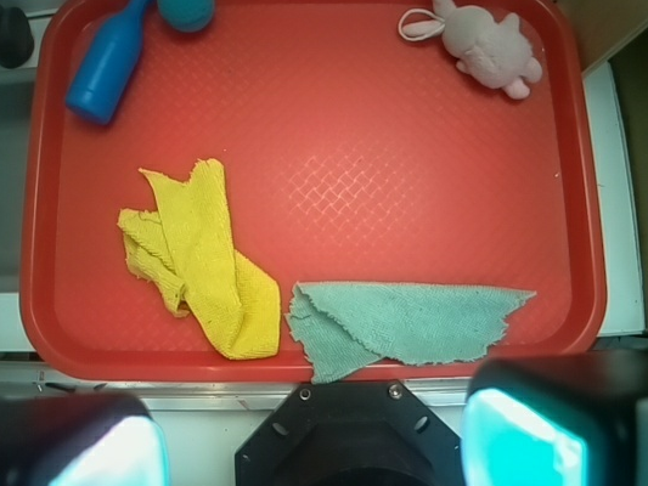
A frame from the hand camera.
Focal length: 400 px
how far away is the spot at column 144, row 323 from the camera in this shot
Report lengths in mm. Digits only.
=> 299
What depth does the camera see the spot at column 122, row 44 at (mm)? Digits only.
=> 301
what is distance of the ball to the camera
Report lengths in mm. Digits only.
=> 302
